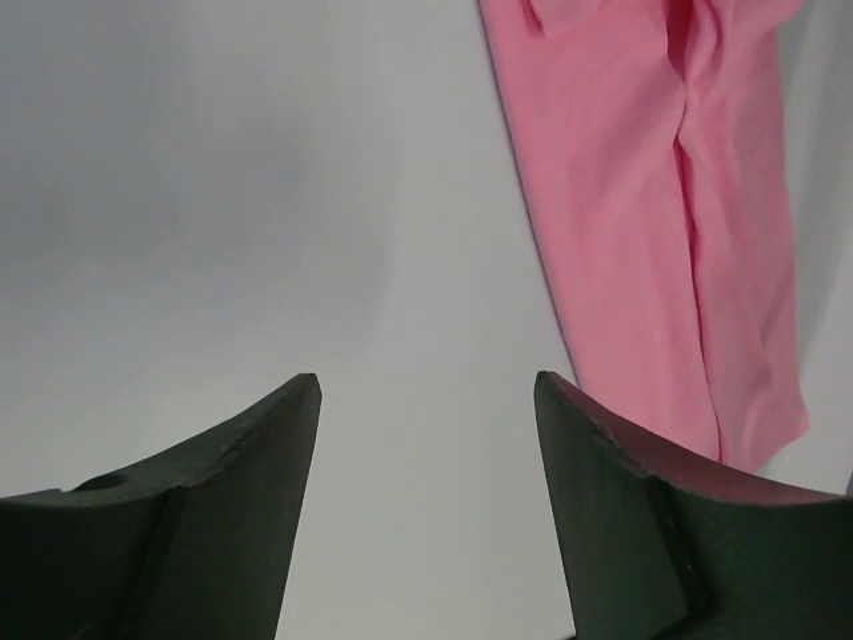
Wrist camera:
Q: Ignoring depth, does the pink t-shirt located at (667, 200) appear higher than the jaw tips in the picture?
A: Yes.
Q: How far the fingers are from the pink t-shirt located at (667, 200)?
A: Approximately 23.6 centimeters.
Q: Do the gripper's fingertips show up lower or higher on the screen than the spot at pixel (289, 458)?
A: Higher.
